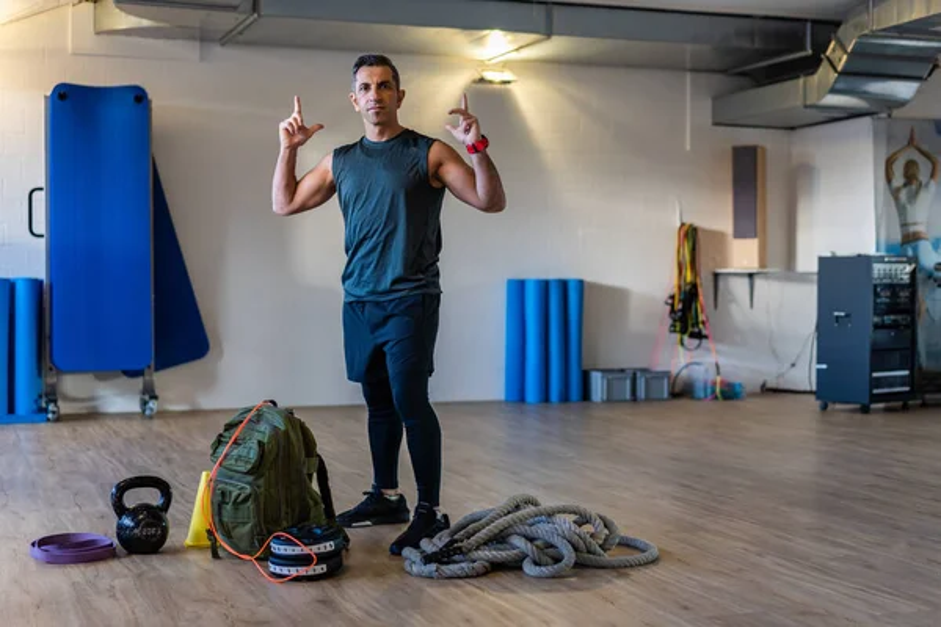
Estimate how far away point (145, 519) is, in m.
3.906
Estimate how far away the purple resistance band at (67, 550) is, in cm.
385.0
